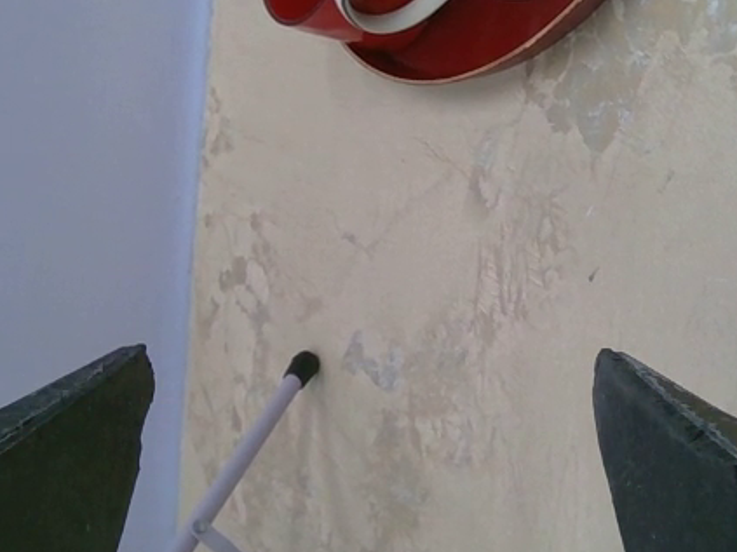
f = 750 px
### Which of the spot at pixel (486, 49) and the spot at pixel (340, 450) is the camera farther from?
The spot at pixel (340, 450).

### what is distance of the spot at pixel (696, 385) to the camera
Report lengths in cm.
34.1 cm.

### Work out how far the spot at pixel (480, 411) is from the camera's viewpoint. Report lengths in cm.
44.2 cm.

### Depth ordering question: the spot at pixel (546, 18) in front of the spot at pixel (664, 495) relative to the camera? (Y/N)
N.

### What is the depth value of the spot at pixel (406, 255)? Report lengths in cm.
49.3 cm.

### What is the true 3D distance from the spot at pixel (664, 495) to the spot at pixel (546, 18)? Report lengths in cm.
34.9 cm.

### Give an estimate of the distance between the spot at pixel (406, 255) and the spot at pixel (340, 450). Report lengths in cm.
15.1 cm.

### Estimate the true distance between the spot at pixel (480, 411) and the spot at pixel (696, 385). Report lengths in cm.
13.6 cm.

